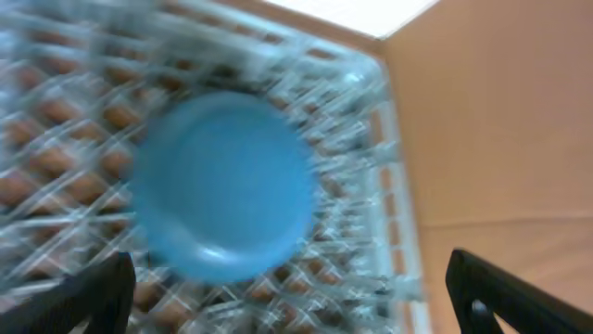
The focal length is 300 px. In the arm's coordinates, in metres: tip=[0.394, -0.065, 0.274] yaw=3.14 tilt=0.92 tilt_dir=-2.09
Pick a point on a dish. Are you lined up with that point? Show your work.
Dish: pixel (223, 186)
Where the gripper would land if lowered vertically: (151, 270)
Gap right in the image ≈ 0.036 m
Gap up in the image ≈ 0.074 m
Image right, in the arm's axes = (cos(yaw), sin(yaw)) = (cos(3.14), sin(3.14)) = (-1.000, 0.002)
Image up, in the arm's axes = (-sin(yaw), cos(yaw)) = (-0.002, -1.000)
Move = gap right × image right + gap up × image up = 0.036 × (-1.000, 0.002) + 0.074 × (-0.002, -1.000) = (-0.036, -0.074) m
Goal = tip + move = (0.394, -0.065) + (-0.036, -0.074) = (0.358, -0.139) m
Length of the move = √((-0.036)² + (-0.074)²) = 0.082 m
Lined up (within 0.02 m)? 0.082 ≥ 0.02, so no
